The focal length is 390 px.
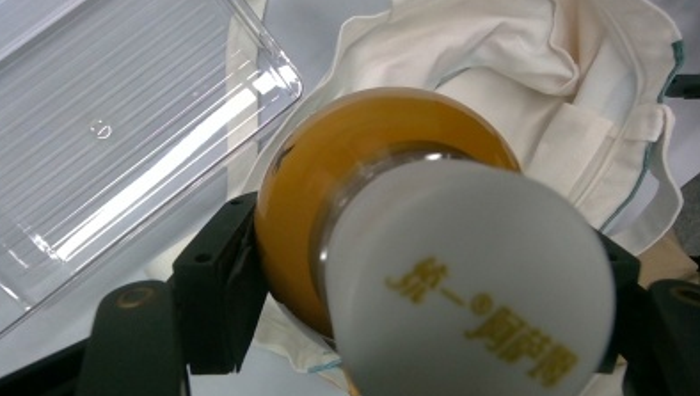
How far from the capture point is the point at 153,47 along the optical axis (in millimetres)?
272

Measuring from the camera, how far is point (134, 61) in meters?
0.271

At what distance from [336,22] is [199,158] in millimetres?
147

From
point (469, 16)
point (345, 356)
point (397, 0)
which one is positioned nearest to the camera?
point (345, 356)

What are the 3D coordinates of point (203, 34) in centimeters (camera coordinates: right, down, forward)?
(-10.7, -11.9, 27.7)

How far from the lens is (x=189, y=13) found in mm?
274

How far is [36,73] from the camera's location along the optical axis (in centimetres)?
26.2

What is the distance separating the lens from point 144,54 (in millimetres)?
272

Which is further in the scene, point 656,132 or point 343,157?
point 656,132

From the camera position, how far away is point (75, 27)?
0.862ft

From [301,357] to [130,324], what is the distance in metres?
0.191

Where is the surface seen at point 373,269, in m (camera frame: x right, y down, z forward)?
(0.003, 0.009, 0.049)

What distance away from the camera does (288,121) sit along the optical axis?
8.67 inches

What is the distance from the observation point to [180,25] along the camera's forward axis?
0.898 feet

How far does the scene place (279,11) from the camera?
284 mm

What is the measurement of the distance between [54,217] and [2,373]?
0.123m

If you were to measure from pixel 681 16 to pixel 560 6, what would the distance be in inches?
5.66

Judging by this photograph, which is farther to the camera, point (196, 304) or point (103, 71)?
point (103, 71)

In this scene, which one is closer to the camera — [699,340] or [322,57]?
[699,340]

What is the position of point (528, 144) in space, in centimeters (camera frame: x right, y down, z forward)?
(15.1, -4.5, 32.4)

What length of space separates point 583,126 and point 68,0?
1.218 ft

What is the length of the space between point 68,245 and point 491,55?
336 mm

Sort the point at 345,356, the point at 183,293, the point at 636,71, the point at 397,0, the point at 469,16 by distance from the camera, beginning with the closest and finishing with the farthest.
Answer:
the point at 345,356 → the point at 183,293 → the point at 397,0 → the point at 469,16 → the point at 636,71
